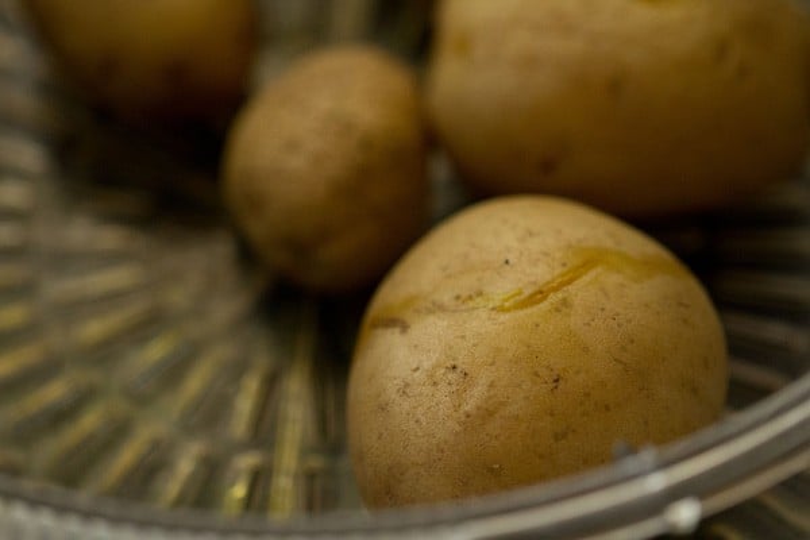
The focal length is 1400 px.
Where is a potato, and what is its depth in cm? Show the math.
Position in the image: (525, 353)
Edges: (350, 409), (704, 296)
Apparent size = √((704 − 350)² + (409 − 296)²) = 372 px
Real size ≈ 5.4 cm
Distance from the camera = focal length × real size ÷ apparent size = 1400 × 5.4 ÷ 372 = 20.3 cm
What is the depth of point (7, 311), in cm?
27.5
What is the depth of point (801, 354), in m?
0.241
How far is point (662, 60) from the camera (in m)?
0.231
